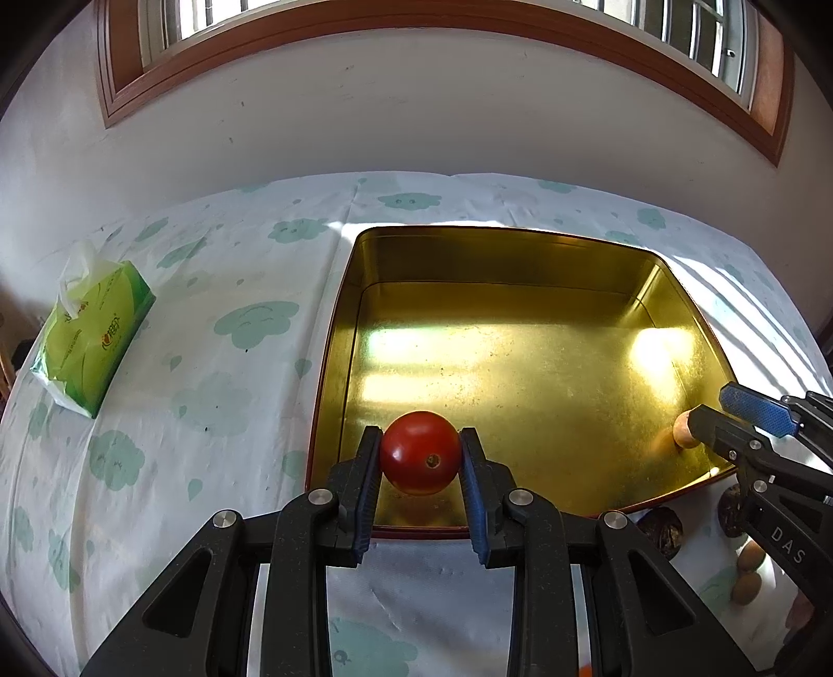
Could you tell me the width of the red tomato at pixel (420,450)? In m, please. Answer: approximately 0.027m
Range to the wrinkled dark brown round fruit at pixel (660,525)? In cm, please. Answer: approximately 10.7cm
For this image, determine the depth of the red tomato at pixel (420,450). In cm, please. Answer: approximately 9.8cm
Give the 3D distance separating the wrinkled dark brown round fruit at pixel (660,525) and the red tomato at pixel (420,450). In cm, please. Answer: approximately 13.2cm
